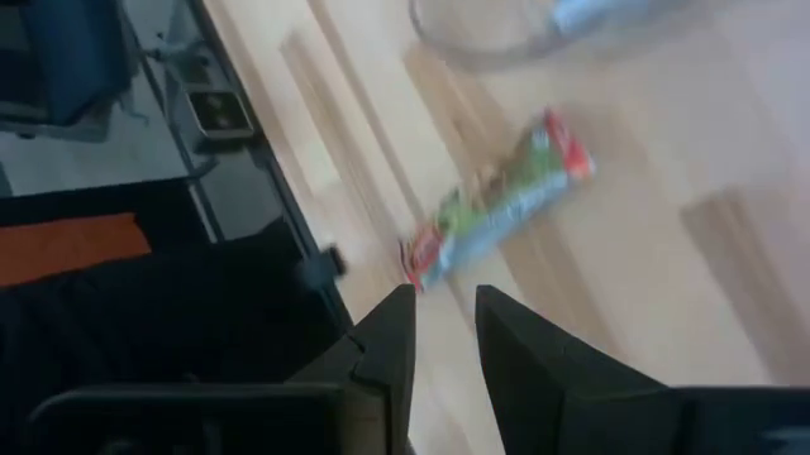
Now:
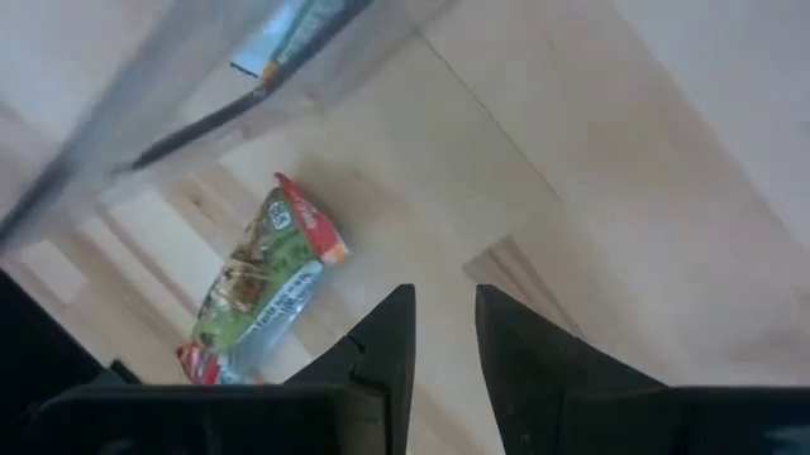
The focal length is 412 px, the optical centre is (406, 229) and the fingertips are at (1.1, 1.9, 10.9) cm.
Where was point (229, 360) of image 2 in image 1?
[451, 251]
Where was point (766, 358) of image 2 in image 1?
out of view
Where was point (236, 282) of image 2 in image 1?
[484, 183]
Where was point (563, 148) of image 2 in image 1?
out of view
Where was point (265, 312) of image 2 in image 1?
[499, 213]
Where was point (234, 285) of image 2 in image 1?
[482, 185]
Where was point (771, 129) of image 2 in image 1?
out of view
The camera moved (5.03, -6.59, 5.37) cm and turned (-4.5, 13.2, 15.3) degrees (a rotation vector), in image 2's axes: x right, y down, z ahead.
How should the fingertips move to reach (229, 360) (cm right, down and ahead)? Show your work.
In image 1: (451, 251)
Lens distortion: small
Without the rotation = (451, 251) rotated by (4.5, -13.2, -15.3) degrees = (357, 219)
Shift in y = 219 - 360 = -141 px
Pixels from centre = 219 - 229 = -10 px
Depth = (focal length * move down - pixels from centre * move ahead) / shift = (412 * (-6.59) - (-10) * 5.37) / (-141) = (-2715.08 - (-53.7)) / (-141) = -2661.38 / (-141) = 18.9 cm
Right of the camera = (x - centre x) * depth / focal length = (229 - 406) * 18.9 / 412 = -8.1 cm
Down from the camera = (y - centre y) * depth / focal length = (360 - 229) * 18.9 / 412 = 6.0 cm
From the fingertips = (right, down, depth) - fingertips = (-8.1, 6.0, 18.9) - (1.1, 1.9, 10.9) = (-9.2, 4.1, 8.0) cm
Would closing now pinch that exact spot? no
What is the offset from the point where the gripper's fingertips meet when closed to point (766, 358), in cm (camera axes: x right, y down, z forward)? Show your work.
In image 1: out of view, so can't triangulate
Depth by eye ~ 13.4 cm
Right of the camera ~ 11.9 cm
Down from the camera ~ 4.2 cm
From the fingertips = (right, down, depth) - fingertips = (11.9, 4.2, 13.4) - (1.1, 1.9, 10.9) = (10.8, 2.3, 2.5) cm
Would closing now pinch that exact spot? no
